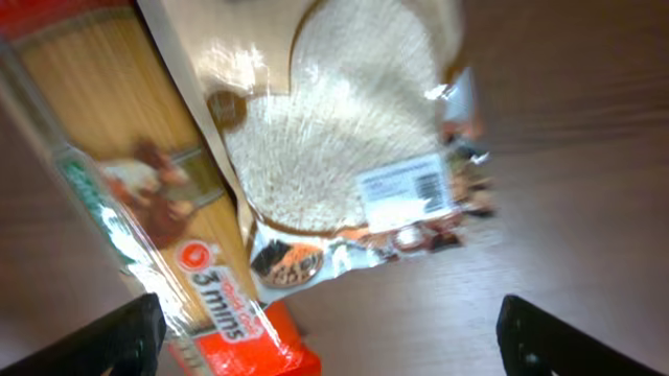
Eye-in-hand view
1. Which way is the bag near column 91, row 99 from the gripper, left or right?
left
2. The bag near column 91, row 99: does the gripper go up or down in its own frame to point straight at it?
up
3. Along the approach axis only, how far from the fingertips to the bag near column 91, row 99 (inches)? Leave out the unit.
3.9
